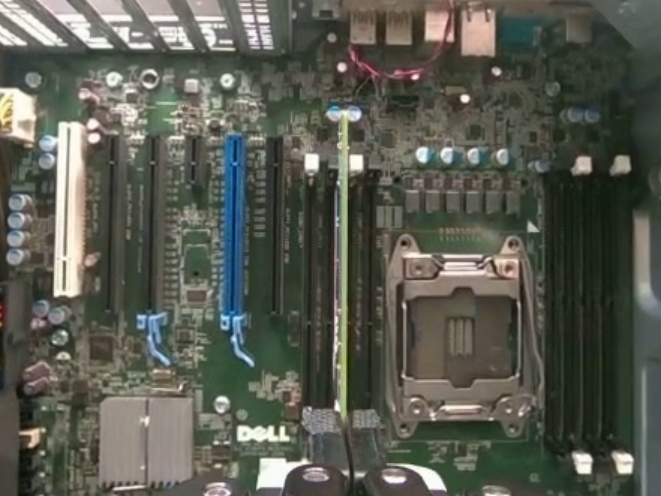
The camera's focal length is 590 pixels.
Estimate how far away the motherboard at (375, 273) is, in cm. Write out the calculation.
Real size ≈ 27.2 cm
Opposite edges: (32, 280), (564, 270)
Apparent size = √((564 − 32)² + (280 − 270)²) = 532 px
Distance from the camera = focal length × real size ÷ apparent size = 590 × 27.2 ÷ 532 = 30.2 cm
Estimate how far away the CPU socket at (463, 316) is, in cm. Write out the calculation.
Real size ≈ 8.3 cm
Opposite edges: (463, 255), (463, 420)
Apparent size = 420 − 255 = 165 px
Distance from the camera = focal length × real size ÷ apparent size = 590 × 8.3 ÷ 165 = 29.7 cm
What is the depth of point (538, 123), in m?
0.310
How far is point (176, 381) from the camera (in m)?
0.299
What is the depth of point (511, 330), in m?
0.302
